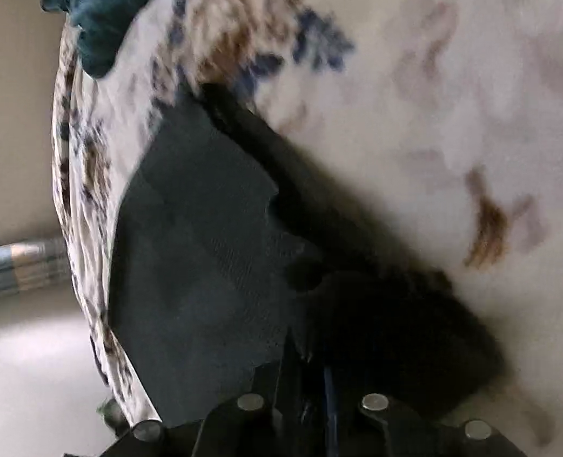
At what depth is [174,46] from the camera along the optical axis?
0.249 meters

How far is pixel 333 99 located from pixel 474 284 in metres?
0.097

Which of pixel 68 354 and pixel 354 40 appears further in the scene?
pixel 68 354

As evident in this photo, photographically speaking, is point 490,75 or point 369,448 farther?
point 490,75

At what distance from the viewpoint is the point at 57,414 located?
1.468 metres

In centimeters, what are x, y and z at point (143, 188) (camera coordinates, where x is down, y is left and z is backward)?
(-3.0, 10.2, -23.2)

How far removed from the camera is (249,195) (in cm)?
16.6

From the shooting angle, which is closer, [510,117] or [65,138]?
[510,117]

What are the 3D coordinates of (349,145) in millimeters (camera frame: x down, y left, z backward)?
(-36, -28, -137)

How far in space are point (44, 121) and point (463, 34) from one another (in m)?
1.783

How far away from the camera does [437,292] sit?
11.7 centimetres

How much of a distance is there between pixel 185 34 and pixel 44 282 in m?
2.236

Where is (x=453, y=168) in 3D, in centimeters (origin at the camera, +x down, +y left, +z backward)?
(-2.2, -6.0, -10.5)

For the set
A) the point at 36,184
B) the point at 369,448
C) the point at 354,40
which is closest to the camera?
the point at 369,448

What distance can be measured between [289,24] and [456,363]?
17.6 centimetres

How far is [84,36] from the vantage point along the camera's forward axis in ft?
1.172

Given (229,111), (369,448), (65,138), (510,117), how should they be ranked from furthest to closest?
(65,138) → (229,111) → (510,117) → (369,448)

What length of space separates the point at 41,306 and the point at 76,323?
29.4cm

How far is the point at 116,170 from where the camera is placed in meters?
0.406

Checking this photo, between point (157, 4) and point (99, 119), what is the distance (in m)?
0.246

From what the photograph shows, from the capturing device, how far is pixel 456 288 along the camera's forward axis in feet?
0.364

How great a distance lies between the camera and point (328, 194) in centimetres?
15.0

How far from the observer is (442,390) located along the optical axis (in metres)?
0.108
